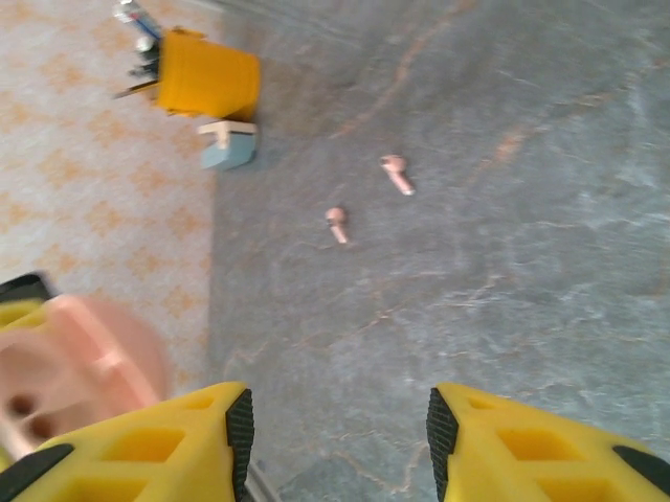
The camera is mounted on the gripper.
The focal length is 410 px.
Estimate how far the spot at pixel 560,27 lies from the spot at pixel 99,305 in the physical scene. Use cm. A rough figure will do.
23 cm
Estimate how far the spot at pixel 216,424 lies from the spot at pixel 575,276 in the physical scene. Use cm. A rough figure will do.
18 cm
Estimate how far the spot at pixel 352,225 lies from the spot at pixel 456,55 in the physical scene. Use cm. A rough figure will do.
15 cm
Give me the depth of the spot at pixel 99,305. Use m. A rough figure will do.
0.12 m
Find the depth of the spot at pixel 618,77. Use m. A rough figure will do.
0.18 m
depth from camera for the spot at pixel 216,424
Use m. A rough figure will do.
0.07 m
